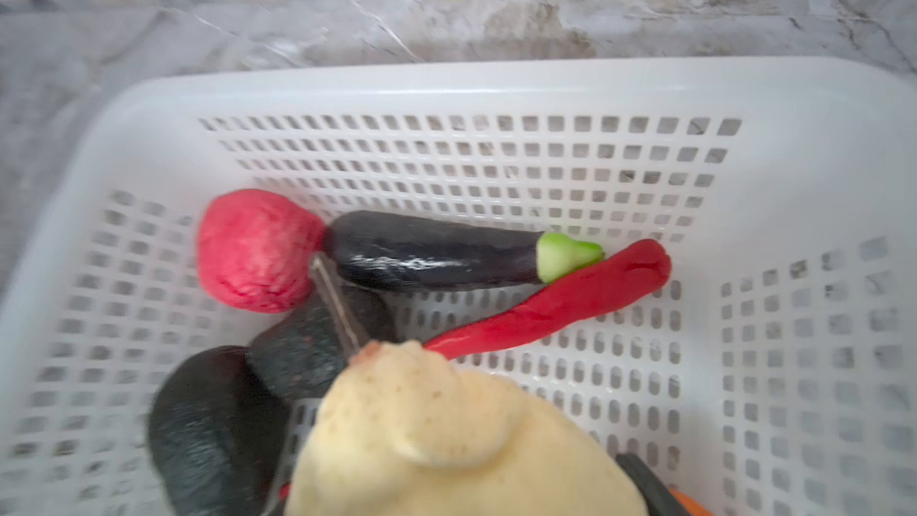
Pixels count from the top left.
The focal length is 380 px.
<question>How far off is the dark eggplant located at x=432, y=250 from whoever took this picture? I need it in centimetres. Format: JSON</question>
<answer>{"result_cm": 20.3}</answer>
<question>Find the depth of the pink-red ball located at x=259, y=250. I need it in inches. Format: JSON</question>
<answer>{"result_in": 7.8}</answer>
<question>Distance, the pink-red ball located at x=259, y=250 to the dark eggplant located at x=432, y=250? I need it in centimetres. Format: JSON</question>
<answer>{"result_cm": 9.0}</answer>
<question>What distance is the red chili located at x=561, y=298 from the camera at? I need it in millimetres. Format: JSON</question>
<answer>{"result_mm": 199}</answer>
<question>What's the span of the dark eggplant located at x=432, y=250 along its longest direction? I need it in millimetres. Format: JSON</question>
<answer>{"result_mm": 144}</answer>
